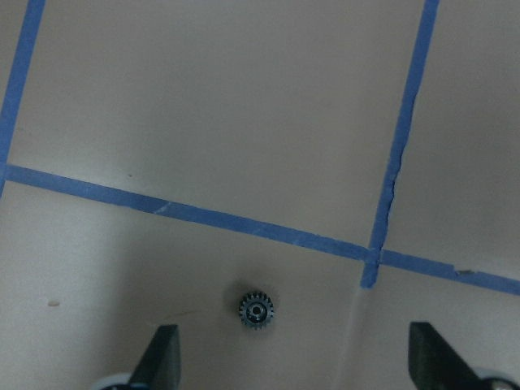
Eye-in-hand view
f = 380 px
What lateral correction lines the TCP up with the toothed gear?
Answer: 16 mm left
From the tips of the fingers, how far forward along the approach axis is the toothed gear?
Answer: 75 mm
